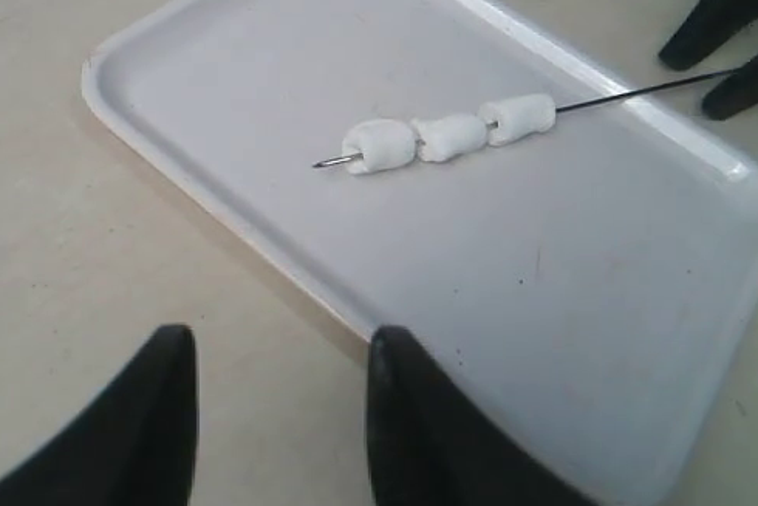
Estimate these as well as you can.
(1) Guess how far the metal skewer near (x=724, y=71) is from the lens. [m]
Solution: The camera is 0.382 m from the metal skewer near (x=724, y=71).
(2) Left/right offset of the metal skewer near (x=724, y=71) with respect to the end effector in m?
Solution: My estimate is 0.220 m right.
